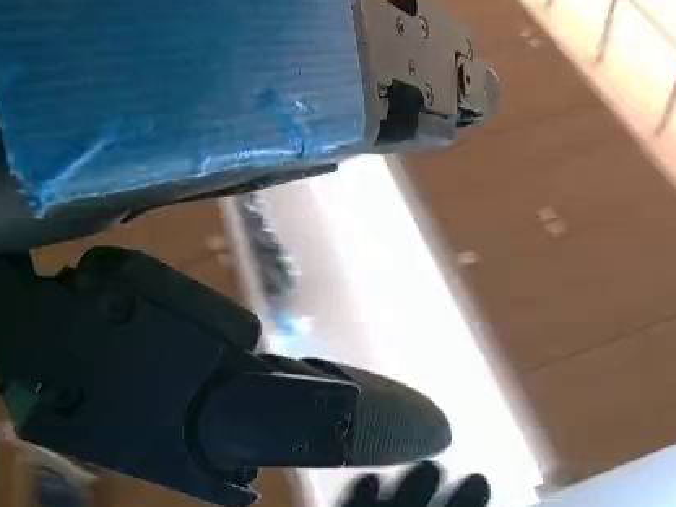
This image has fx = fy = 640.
Depth reading at the surface at (x=476, y=294) (meters)?
2.18m
how far is the surface at (x=389, y=213) from the surface at (x=649, y=182) in real life
I need it in meters.
1.01m
I wonder if the surface at (x=389, y=213) is further away from the camera than the surface at (x=473, y=433).
Yes
What depth would a depth sensor at the camera report for the surface at (x=494, y=371) (meters)?
2.03m
